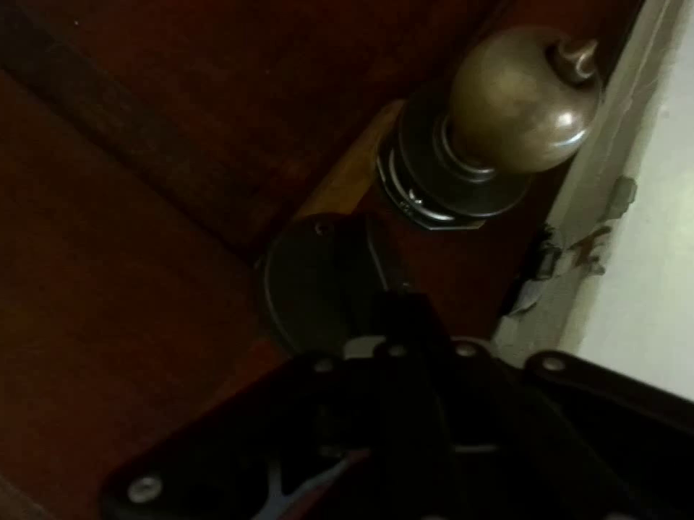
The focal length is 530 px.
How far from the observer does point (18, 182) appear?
0.166m

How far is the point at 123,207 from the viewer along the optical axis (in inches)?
7.01

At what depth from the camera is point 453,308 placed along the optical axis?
0.732 ft

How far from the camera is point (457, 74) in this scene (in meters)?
0.199

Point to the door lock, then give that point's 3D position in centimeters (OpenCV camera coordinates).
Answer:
(306, 289), at (-1.4, 1.0, 18.1)

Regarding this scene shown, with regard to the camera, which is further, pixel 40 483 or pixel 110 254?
pixel 110 254

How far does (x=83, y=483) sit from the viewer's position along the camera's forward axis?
142mm

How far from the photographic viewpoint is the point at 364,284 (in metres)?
0.178

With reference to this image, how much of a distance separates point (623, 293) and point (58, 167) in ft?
0.709

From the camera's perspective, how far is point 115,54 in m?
0.216

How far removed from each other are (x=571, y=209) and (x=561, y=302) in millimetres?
70

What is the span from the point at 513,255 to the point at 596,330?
0.187 feet

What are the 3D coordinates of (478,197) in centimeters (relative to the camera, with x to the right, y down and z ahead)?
(5.4, -2.6, 22.3)

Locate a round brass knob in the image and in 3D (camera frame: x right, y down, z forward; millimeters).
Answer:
[523,102], at (59, -54, 185)

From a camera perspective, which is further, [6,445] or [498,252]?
[498,252]

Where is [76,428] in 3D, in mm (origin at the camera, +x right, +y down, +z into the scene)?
(-78, 48, 147)

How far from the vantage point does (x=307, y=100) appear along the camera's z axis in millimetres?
250

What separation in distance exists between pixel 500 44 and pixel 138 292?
150mm

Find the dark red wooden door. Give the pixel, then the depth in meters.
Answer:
(60, 238), 0.165 meters
